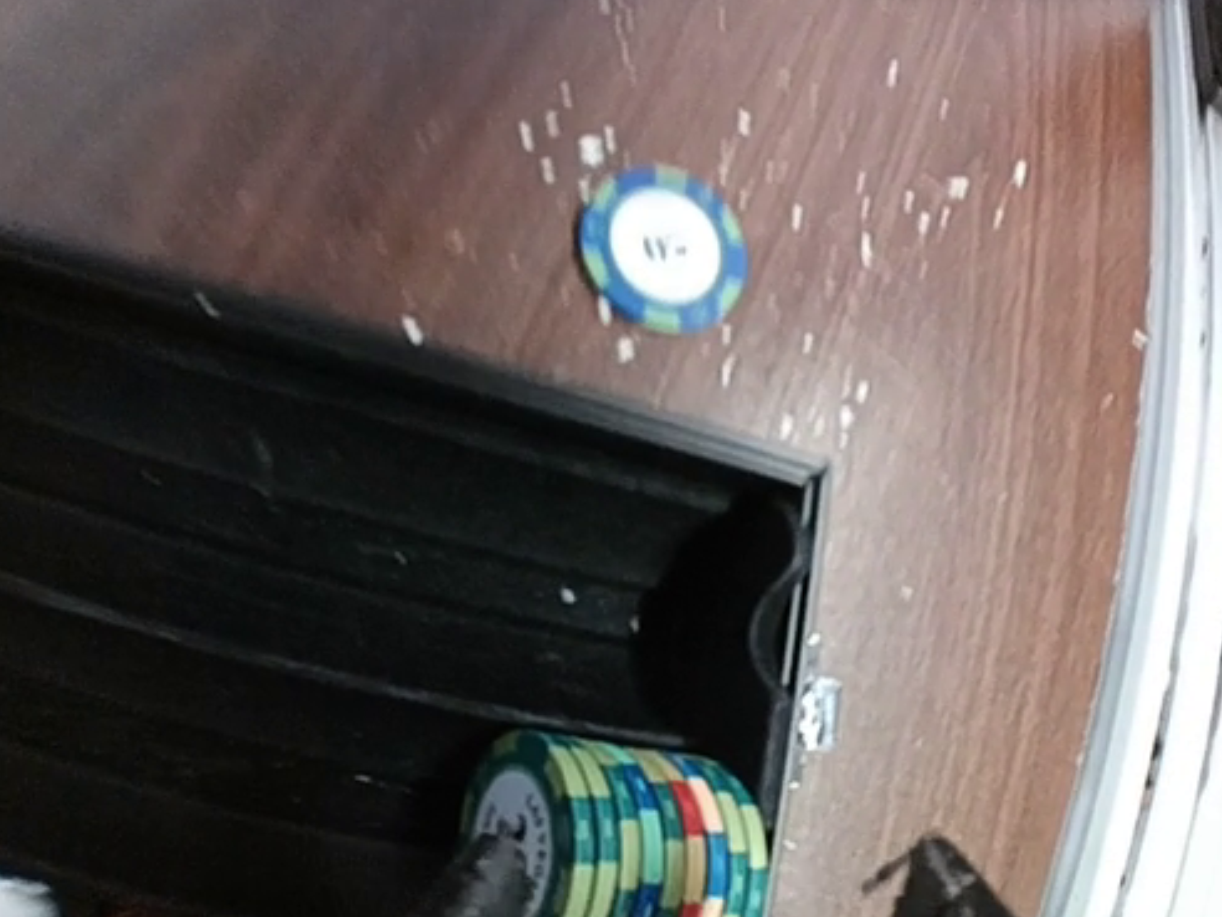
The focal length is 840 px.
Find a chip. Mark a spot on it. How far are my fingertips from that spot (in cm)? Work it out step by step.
Where the fingertips would meet: at (714, 881), depth ≈ 9.3 cm
Chip: at (664, 247), depth ≈ 18.6 cm
Forward = object depth - fingertip depth = 18.6 - 9.3 = 9.3 cm
Right of the fingertips ≈ -1.0 cm
Down from the fingertips ≈ -9.8 cm
Total distance = √(forward² + right² + down²) = √(9.3² + (-1.0)² + (-9.8)²) = 13.5 cm
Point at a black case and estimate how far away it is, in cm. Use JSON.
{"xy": [244, 560], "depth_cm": 13.0}
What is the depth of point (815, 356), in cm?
19.8
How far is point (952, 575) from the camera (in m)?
0.200
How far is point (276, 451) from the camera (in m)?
0.134
